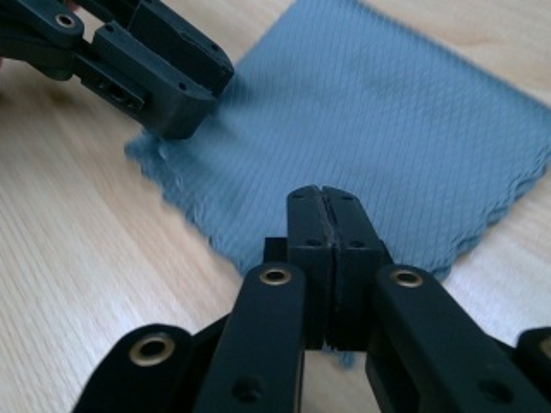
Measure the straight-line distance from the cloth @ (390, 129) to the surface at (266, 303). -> Approximately 4.1 in.
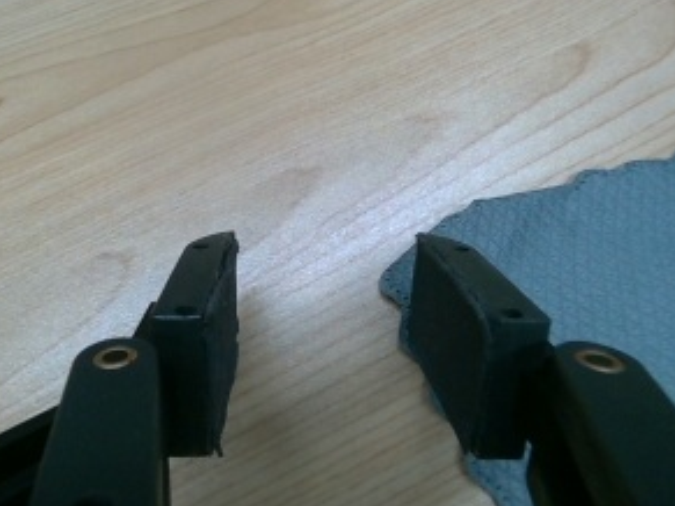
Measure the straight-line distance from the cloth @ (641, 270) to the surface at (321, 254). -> Approximately 2.8 in.
